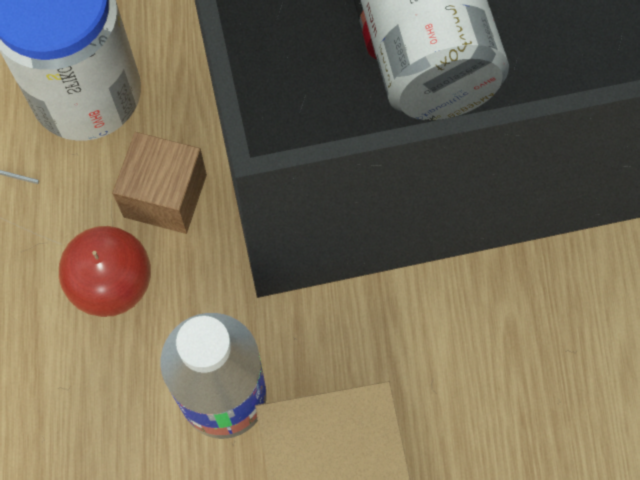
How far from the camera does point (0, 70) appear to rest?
0.85m

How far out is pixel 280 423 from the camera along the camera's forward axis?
0.70 metres

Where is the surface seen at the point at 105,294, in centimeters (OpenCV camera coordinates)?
(-14.4, 3.7, 73.9)

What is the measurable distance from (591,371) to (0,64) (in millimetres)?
502

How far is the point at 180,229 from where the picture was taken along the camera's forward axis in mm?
799

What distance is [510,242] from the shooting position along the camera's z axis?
79.8cm

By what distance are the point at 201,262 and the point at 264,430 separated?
0.15 meters

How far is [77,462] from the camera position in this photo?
0.75 metres

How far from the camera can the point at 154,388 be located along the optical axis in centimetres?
76.7

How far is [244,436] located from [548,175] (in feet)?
0.89

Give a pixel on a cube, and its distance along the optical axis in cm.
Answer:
[160, 182], 76.7 cm

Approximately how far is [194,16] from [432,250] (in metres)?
0.27

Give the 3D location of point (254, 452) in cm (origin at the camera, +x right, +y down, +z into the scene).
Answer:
(-4.5, 14.6, 75.2)

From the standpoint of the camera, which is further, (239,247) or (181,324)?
(239,247)

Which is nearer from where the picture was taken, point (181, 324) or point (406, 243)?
point (181, 324)

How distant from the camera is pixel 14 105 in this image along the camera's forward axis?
33.14 inches

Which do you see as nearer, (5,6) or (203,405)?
(203,405)

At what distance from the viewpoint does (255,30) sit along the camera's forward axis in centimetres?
86.1
